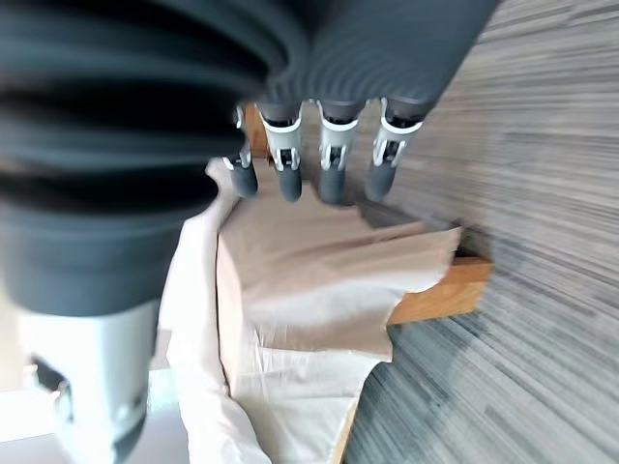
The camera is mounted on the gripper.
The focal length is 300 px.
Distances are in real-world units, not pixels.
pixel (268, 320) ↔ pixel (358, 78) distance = 479 mm
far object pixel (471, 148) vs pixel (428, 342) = pixel (428, 342)
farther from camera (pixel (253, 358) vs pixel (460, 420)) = pixel (460, 420)
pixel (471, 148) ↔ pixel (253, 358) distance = 638 mm
